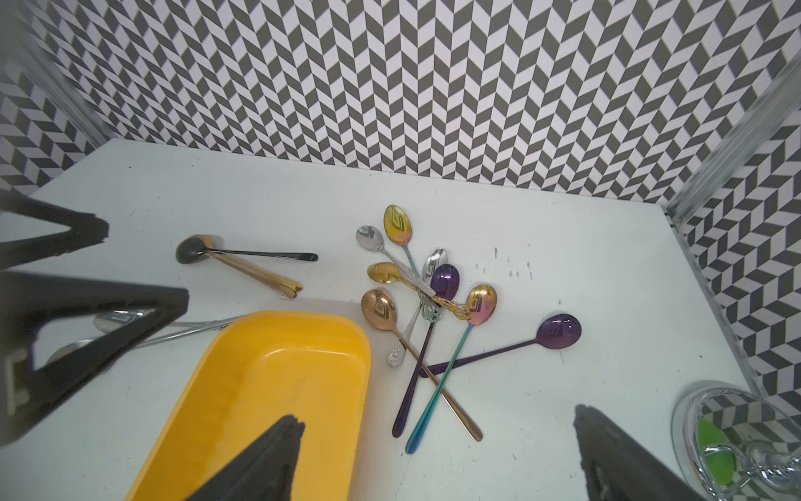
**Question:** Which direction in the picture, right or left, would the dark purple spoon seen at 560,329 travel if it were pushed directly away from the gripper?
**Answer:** right

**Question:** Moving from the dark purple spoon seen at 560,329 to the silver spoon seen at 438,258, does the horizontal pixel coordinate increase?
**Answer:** no

